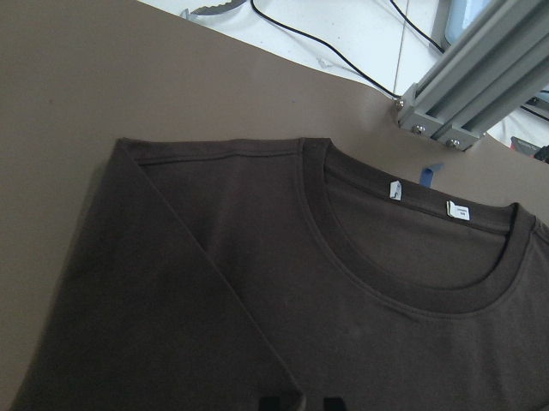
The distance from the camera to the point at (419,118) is 317 millimeters.
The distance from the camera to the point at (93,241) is 241 millimeters.
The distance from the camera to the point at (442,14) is 590 millimeters.
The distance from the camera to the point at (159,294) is 238 millimeters.
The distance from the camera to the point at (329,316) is 259 millimeters.
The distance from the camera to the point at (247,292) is 252 millimeters.
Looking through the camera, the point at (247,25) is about 484 millimeters away.
